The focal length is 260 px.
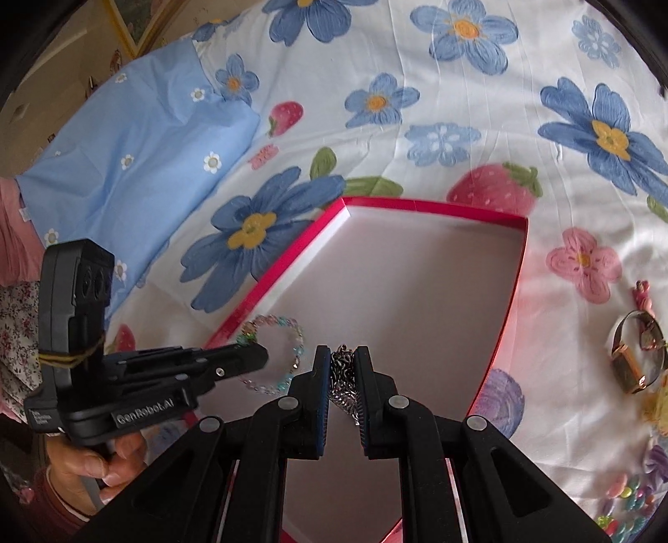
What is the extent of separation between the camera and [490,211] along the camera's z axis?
7.46 inches

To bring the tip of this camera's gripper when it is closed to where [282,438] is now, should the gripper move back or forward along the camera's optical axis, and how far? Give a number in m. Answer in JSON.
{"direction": "back", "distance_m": 0.064}

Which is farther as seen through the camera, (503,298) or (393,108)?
(393,108)

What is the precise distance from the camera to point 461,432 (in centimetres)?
6.3

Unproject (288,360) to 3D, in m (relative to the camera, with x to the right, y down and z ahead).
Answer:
(-0.039, 0.059, 0.194)

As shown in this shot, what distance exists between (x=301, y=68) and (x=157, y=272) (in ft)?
1.657

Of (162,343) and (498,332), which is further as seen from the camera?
(162,343)

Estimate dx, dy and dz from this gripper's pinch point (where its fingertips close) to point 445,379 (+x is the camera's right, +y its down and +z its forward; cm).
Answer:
(6.7, 2.3, 1.7)

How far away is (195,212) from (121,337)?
30.3 centimetres

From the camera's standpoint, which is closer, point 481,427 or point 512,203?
point 481,427

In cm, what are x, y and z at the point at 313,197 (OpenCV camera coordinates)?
(-3.4, -12.1, 33.8)

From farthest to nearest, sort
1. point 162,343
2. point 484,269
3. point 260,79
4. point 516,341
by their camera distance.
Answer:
point 260,79, point 162,343, point 484,269, point 516,341

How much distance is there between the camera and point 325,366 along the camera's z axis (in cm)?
10.4

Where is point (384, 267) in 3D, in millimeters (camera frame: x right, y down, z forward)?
(41, -17, 229)

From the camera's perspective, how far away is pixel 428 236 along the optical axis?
229mm

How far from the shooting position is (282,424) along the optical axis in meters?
0.068

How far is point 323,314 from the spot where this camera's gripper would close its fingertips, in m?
0.094

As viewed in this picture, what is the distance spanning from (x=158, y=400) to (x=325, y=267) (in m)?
0.199

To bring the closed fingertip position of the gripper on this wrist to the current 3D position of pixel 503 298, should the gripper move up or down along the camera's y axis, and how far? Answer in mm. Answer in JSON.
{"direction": "up", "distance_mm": 28}

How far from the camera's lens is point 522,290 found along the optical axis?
0.522 ft

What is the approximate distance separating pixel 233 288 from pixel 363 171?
235mm

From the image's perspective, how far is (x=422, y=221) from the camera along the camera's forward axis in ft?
0.797

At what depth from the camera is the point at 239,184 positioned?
1.524 ft

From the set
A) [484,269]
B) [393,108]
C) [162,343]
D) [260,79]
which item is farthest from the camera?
[260,79]

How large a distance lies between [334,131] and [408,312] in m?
0.380

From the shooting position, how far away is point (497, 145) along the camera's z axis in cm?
25.6

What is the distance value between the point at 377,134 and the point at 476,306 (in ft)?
1.041
